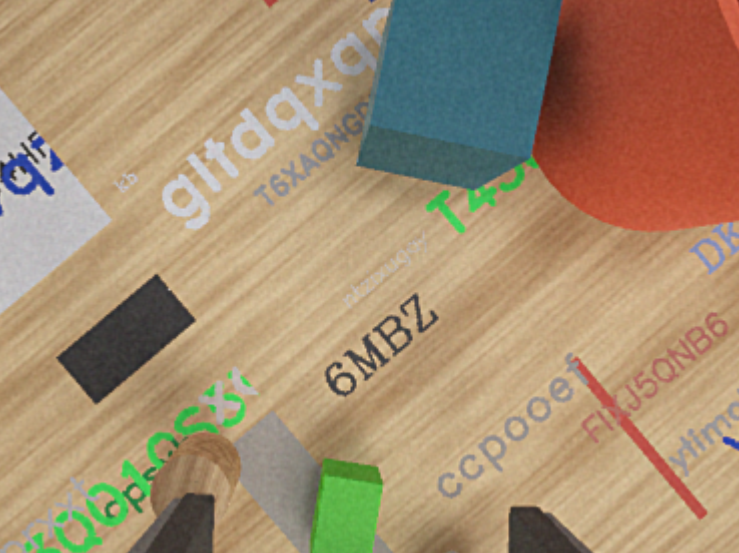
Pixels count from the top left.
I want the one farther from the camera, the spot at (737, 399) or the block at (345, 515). spot at (737, 399)
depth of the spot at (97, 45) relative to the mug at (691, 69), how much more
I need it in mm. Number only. 65
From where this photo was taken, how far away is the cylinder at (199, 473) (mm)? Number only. 154
